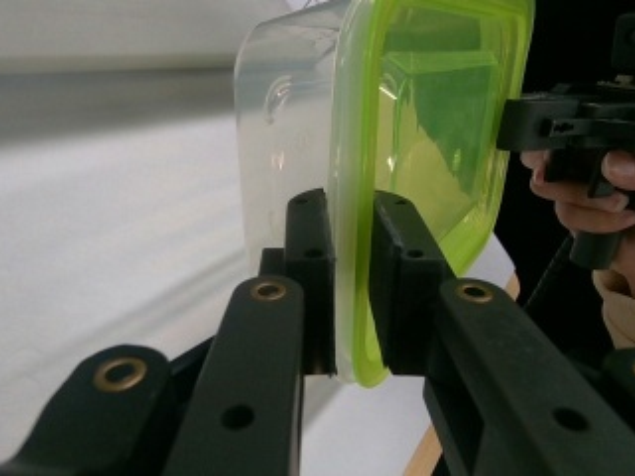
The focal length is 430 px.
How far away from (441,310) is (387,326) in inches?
0.61

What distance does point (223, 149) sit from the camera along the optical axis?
0.283 meters

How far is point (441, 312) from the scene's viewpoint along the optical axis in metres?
0.075

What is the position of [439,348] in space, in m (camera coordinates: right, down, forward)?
(0.022, 0.020, 0.078)

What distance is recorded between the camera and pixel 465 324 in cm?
6.7

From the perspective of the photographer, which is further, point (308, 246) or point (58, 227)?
point (58, 227)

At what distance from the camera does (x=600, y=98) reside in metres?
0.230

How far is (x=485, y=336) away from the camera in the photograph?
0.210ft

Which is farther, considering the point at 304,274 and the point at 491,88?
the point at 491,88

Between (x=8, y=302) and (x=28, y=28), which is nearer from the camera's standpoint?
(x=8, y=302)

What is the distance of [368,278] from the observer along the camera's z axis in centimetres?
10.9

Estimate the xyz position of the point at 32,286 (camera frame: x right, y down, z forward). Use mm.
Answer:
(-117, 20, 176)

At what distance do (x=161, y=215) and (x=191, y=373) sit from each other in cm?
17.9

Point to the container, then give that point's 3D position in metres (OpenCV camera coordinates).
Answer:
[423,119], at (0.046, -0.051, 0.185)

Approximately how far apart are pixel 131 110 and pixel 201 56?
0.082 meters

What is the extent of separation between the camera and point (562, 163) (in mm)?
251

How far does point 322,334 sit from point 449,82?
141 mm

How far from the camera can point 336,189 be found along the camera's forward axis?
104mm
